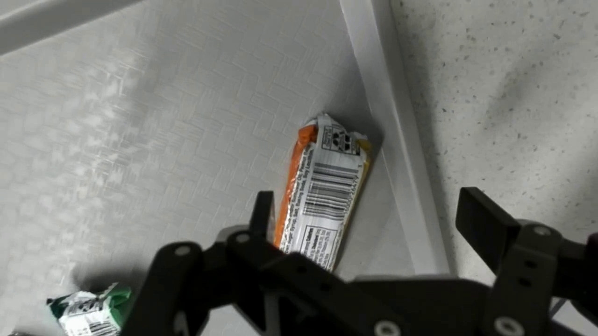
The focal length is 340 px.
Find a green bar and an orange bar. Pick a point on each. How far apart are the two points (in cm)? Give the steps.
Green bar: pixel (93, 312), depth ≈ 20.9 cm
Orange bar: pixel (327, 187), depth ≈ 18.8 cm
Offset in the image plane ≈ 16.2 cm
Depth offset = 20.9 − 18.8 = 2.1 cm
Distance = √(offset in the image plane² + depth offset²) = √(16.2² + 2.1²) = 16.3 cm
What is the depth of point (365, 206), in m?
0.23
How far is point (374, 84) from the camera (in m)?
0.19
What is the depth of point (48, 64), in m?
0.18
